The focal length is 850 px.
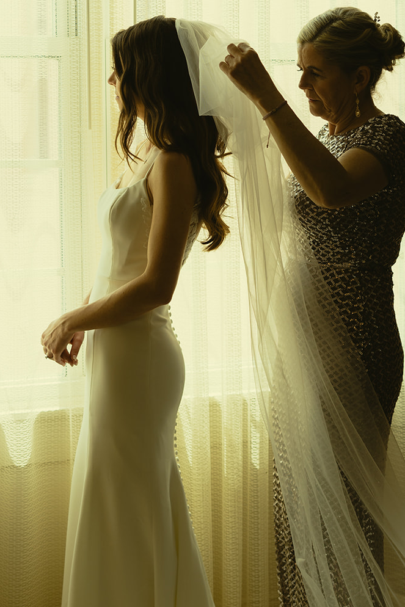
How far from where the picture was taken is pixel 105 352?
6.30ft

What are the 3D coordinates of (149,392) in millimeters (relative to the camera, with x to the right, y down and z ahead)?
(-118, 202, 1918)

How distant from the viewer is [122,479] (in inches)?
75.3

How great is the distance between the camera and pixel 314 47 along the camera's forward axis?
187 cm

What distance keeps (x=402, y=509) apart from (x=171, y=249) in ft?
2.43

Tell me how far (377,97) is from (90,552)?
1.27 metres

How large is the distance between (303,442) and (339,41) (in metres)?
0.87

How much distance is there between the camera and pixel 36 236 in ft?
7.65

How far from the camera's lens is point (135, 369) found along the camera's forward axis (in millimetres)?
1913

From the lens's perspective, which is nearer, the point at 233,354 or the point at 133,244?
the point at 133,244

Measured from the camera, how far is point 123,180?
6.68 feet

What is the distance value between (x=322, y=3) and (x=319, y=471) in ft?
4.73

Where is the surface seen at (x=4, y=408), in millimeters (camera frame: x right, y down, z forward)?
(-543, 290, 2363)

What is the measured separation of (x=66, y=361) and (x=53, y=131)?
686 millimetres

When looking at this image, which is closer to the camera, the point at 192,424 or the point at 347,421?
the point at 347,421

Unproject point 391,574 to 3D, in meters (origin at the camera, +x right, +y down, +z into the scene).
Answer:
(0.40, 0.58, 1.78)

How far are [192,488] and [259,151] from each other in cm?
110

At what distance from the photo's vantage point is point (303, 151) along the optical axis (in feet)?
5.59

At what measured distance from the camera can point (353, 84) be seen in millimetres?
1882

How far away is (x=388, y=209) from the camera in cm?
183

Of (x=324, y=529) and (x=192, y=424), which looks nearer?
(x=324, y=529)
